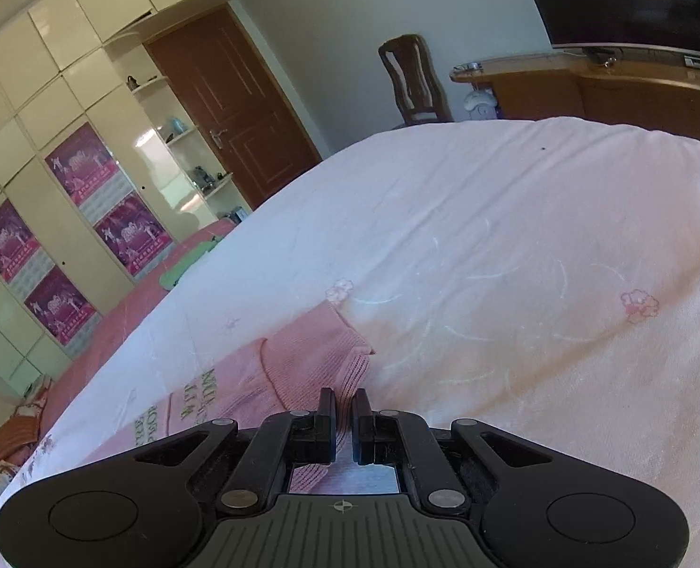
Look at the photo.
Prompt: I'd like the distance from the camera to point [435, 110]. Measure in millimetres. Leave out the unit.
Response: 1852

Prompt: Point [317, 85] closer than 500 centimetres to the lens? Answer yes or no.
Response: Yes.

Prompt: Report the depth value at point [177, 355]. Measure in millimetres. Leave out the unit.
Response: 322

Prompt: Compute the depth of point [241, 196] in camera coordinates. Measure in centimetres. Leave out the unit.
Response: 275.8

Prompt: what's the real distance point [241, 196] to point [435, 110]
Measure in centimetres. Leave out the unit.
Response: 167.4

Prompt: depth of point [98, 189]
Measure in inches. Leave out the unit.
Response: 71.0

